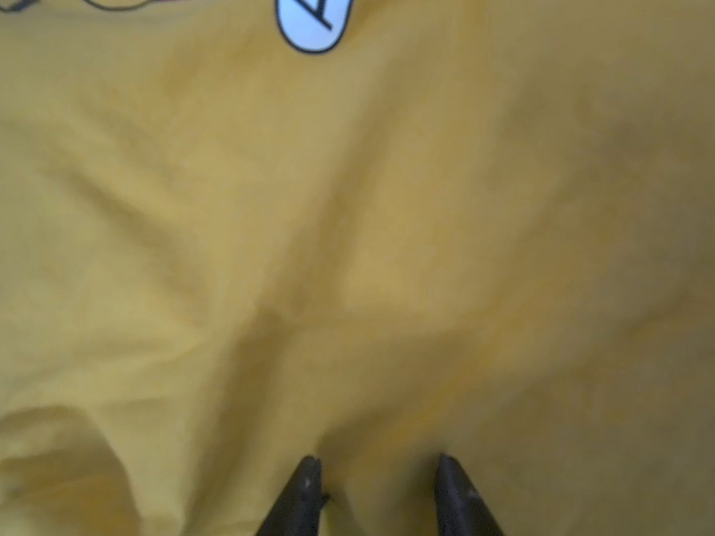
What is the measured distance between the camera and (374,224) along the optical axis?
0.320ft

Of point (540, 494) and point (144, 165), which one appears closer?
point (540, 494)

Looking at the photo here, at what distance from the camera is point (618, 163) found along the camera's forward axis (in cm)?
9.1

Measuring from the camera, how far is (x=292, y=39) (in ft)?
0.339

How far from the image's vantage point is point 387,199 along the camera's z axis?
9.8 cm

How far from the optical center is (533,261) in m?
0.093

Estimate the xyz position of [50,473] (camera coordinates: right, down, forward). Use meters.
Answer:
(-0.090, 0.057, 0.105)

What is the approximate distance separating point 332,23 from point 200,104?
4.5 cm

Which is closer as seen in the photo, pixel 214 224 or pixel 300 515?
pixel 300 515

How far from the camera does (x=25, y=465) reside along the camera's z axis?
105 mm

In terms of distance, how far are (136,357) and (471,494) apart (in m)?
0.097

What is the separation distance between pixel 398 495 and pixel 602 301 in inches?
2.91

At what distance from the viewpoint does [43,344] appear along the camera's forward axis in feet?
0.351

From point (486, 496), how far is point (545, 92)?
10.5 centimetres

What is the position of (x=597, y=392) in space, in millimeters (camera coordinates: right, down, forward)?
(65, 32, 88)

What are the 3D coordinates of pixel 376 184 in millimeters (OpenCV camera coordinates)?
(6, -22, 98)

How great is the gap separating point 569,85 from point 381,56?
0.174 feet

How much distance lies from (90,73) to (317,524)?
0.140 meters

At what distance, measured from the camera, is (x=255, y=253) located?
102 millimetres

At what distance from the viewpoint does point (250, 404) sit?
99 mm
